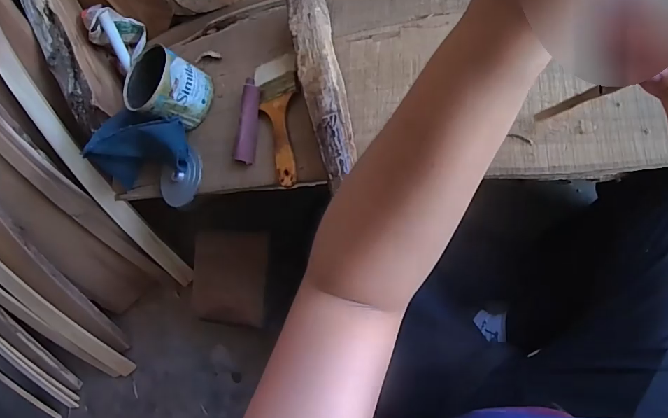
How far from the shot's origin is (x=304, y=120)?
57.4 centimetres

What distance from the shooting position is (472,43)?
157mm

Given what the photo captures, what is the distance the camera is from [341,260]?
26.1 centimetres

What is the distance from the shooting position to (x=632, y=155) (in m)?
0.390

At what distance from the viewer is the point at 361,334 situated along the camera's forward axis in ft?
0.860

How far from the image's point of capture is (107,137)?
0.603 m
